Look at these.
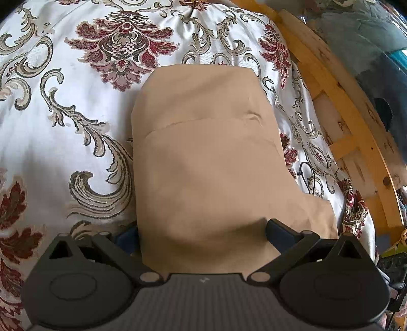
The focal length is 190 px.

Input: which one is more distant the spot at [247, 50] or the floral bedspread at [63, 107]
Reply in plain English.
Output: Checking the spot at [247, 50] against the floral bedspread at [63, 107], the farther from the camera turns out to be the spot at [247, 50].
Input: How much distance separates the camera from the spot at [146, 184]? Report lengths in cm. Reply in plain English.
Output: Along the camera's viewing axis, the spot at [146, 184] is 13.9 cm out.
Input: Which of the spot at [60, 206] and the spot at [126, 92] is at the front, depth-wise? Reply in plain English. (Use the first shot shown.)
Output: Checking the spot at [60, 206] against the spot at [126, 92], the one with less depth is the spot at [60, 206].
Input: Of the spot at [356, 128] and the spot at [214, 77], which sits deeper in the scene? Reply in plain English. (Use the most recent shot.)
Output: Between the spot at [214, 77] and the spot at [356, 128], the one that lies farther from the camera is the spot at [356, 128].
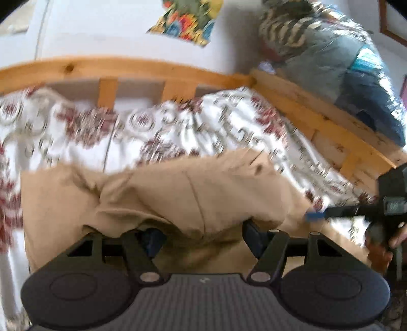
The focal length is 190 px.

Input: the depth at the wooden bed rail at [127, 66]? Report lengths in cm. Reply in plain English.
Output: The z-distance from the camera to the wooden bed rail at [127, 66] is 39.9 cm.
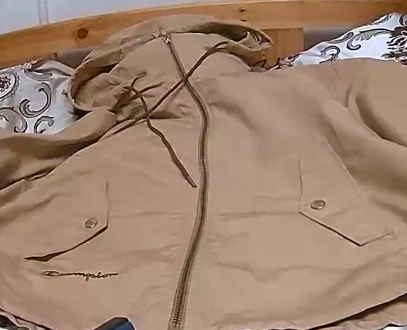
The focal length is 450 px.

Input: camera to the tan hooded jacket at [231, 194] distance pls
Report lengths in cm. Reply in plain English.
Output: The photo places the tan hooded jacket at [231, 194] at a depth of 51.7 cm.
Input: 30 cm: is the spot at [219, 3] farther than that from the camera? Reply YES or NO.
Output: YES
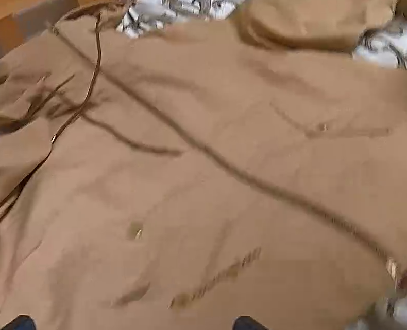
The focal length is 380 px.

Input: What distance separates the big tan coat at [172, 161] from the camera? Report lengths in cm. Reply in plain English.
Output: The z-distance from the camera to the big tan coat at [172, 161] is 42.5 cm.
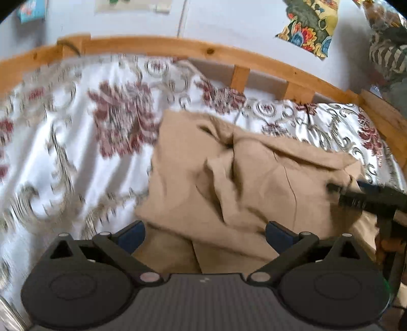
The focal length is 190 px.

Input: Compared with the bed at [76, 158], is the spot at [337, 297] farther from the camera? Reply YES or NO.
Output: NO
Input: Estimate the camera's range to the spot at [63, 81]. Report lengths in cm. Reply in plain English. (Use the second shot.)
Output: The scene depth at the spot at [63, 81] is 31.1 cm.
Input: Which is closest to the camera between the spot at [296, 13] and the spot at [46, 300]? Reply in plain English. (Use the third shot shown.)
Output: Of the spot at [296, 13] and the spot at [46, 300], the camera is closer to the spot at [46, 300].
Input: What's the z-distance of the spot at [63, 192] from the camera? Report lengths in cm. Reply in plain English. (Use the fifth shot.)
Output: Measured from the camera, the spot at [63, 192] is 17.4 cm away.
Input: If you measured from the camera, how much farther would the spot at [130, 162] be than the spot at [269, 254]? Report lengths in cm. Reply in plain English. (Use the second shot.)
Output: The spot at [130, 162] is more remote from the camera than the spot at [269, 254] by 24.8 cm.
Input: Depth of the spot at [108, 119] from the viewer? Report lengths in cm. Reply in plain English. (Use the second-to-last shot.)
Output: From the lens, the spot at [108, 119] is about 51.0 cm away.
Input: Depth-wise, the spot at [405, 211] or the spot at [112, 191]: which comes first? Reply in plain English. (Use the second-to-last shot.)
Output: Depth-wise, of the spot at [405, 211] and the spot at [112, 191], the nearer is the spot at [405, 211].
